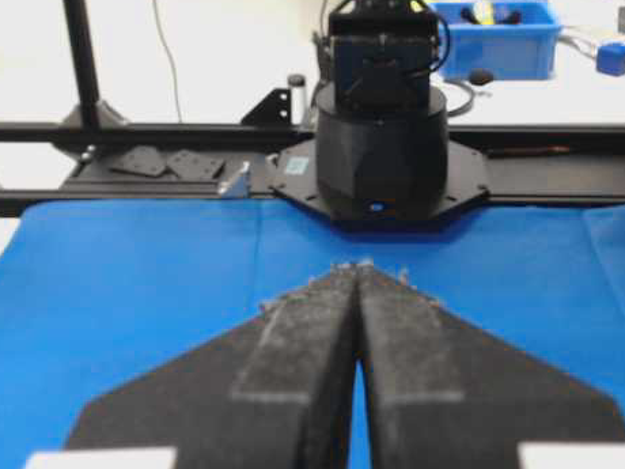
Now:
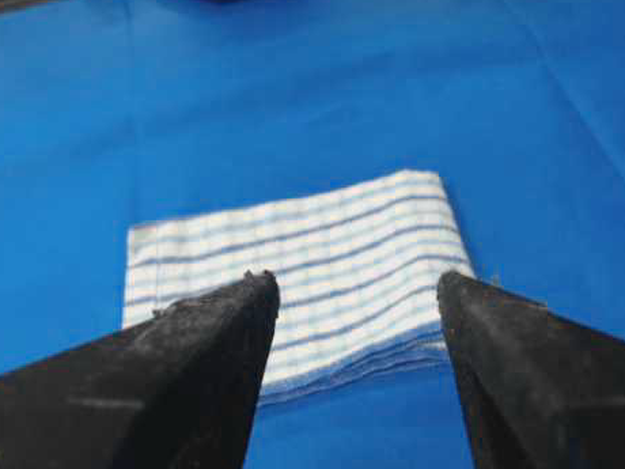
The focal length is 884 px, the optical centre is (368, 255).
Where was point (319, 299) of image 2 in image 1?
out of view
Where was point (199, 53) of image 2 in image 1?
hidden
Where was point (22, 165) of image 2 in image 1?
[130, 361]
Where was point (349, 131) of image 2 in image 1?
hidden
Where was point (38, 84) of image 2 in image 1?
[162, 280]
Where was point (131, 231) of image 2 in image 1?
hidden
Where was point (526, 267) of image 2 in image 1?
out of view
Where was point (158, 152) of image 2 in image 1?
hidden
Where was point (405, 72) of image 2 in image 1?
hidden
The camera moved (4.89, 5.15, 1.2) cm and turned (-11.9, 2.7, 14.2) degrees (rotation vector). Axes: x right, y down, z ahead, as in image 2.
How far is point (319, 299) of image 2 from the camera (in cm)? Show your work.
Same point in image 1: out of view, so can't triangulate
Depth ≈ 45.6 cm
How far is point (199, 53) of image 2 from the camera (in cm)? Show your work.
Same point in image 1: hidden, so can't triangulate
Depth ≈ 68.4 cm
